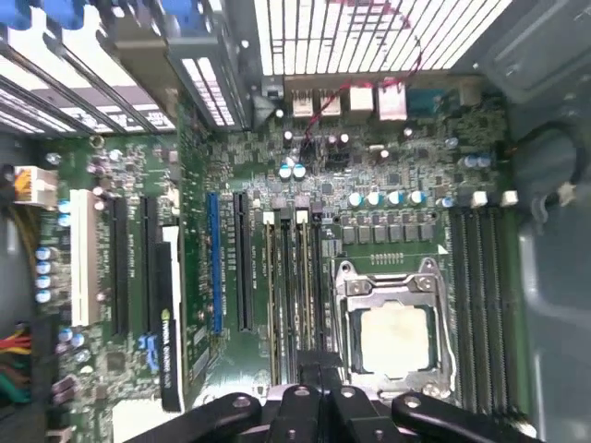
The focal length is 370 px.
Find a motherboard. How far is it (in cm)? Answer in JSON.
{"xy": [204, 257], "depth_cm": 21.1}
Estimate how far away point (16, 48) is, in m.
0.14
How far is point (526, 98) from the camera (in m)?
0.20
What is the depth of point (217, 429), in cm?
9.0
